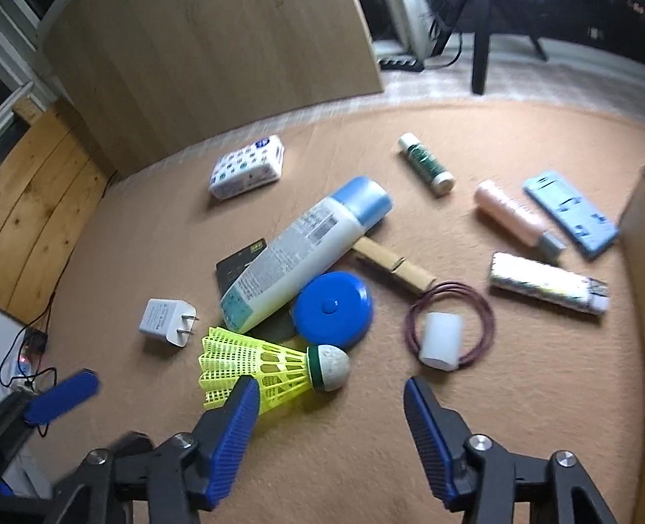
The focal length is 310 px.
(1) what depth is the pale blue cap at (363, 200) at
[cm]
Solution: 20.4 centimetres
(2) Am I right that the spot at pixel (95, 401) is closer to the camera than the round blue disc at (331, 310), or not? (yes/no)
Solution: no
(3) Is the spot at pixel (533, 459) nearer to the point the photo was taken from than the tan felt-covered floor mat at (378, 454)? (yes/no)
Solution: yes
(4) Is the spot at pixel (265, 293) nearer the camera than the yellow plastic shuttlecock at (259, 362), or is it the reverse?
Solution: the yellow plastic shuttlecock at (259, 362)
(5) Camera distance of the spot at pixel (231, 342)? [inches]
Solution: 6.3 inches
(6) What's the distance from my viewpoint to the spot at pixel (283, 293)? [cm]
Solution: 19.7 centimetres
